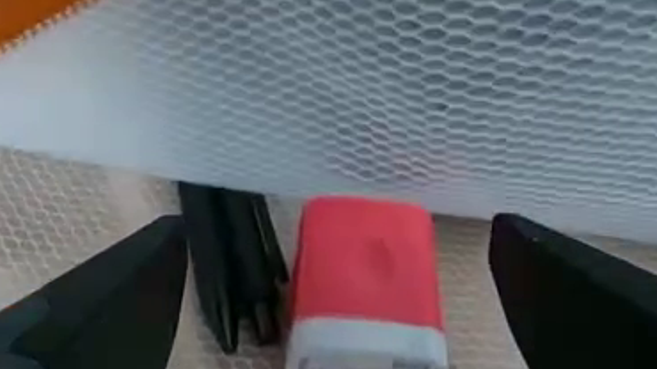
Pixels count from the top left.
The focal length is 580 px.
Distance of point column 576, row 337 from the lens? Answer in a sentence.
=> The z-distance from the camera to point column 576, row 337 is 8.6 centimeters.
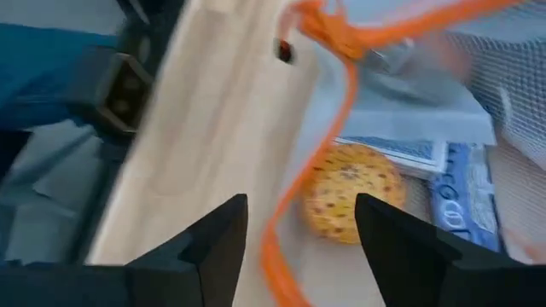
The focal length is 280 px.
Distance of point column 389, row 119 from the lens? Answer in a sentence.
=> The z-distance from the camera to point column 389, row 119 is 20.6 centimeters.
